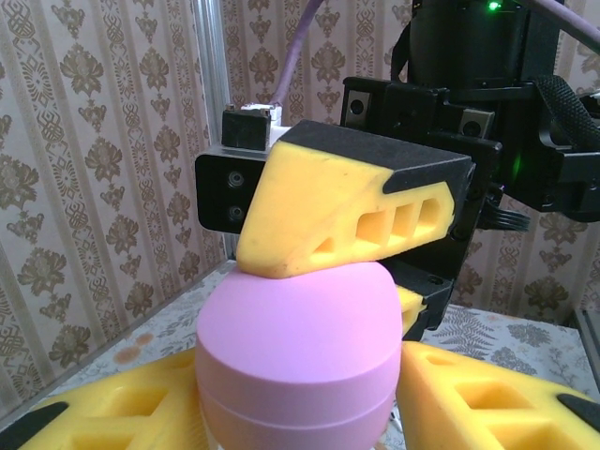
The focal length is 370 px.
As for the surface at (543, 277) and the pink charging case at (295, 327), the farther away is the surface at (543, 277).
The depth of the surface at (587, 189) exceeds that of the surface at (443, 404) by 125 millimetres.
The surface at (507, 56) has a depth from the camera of 176 millimetres.
